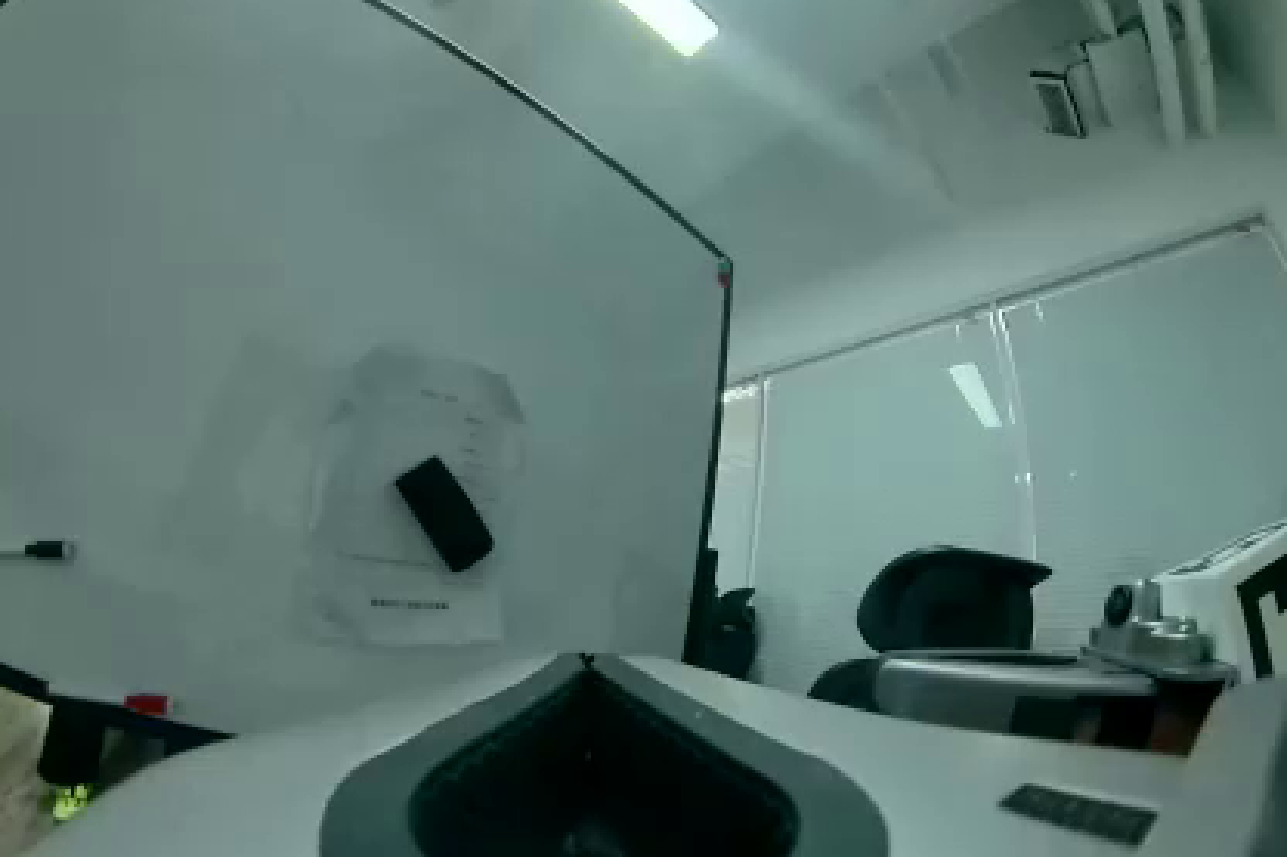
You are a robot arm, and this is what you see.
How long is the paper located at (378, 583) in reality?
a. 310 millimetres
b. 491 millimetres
a
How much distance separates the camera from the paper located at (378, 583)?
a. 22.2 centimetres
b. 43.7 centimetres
b
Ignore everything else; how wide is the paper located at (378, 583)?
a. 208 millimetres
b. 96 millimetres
a
